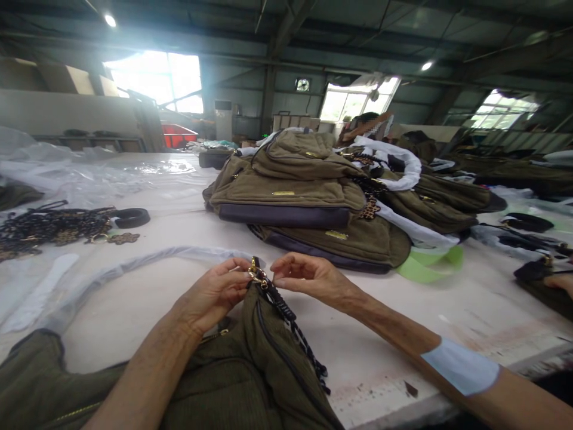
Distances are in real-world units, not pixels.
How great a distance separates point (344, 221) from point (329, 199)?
0.063m

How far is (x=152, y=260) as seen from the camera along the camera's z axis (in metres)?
0.337

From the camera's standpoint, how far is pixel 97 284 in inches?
10.36

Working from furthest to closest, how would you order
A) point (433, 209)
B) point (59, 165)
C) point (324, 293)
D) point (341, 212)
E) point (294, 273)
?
1. point (59, 165)
2. point (433, 209)
3. point (341, 212)
4. point (294, 273)
5. point (324, 293)

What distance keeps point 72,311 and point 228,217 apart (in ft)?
0.978

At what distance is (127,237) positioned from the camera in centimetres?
39.7

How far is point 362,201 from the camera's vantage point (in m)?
0.392

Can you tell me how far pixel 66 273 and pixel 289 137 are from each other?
0.605 metres

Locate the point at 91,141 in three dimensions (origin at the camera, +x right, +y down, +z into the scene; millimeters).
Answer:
(-2036, -1028, 1618)

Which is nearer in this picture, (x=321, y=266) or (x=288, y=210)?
(x=321, y=266)

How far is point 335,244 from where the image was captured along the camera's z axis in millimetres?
399

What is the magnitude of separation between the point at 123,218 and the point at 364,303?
22.96 inches

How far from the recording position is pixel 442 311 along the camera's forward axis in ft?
1.204

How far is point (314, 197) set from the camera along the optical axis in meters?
0.382

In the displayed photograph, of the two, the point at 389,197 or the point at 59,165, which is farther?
the point at 59,165

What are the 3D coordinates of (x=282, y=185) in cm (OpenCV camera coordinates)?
(-1.1, -8.6, 41.3)

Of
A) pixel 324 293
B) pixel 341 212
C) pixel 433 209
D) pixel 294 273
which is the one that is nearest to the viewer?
pixel 324 293

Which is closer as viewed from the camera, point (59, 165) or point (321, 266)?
point (321, 266)

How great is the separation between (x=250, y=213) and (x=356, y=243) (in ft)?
0.749

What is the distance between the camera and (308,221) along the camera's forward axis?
37.7cm

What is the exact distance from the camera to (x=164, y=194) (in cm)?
63.8

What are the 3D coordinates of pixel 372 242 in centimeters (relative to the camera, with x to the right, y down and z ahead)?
(16.9, 7.4, 41.2)

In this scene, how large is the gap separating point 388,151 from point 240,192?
1.440ft
